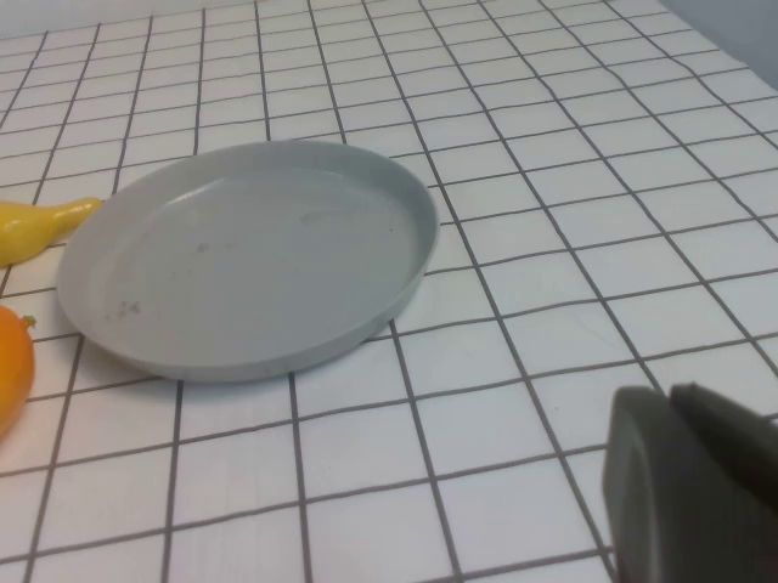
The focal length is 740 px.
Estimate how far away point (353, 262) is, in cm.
39.2
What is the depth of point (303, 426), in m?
0.312
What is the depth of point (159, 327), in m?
0.361
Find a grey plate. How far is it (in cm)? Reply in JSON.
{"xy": [243, 249], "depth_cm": 40.8}
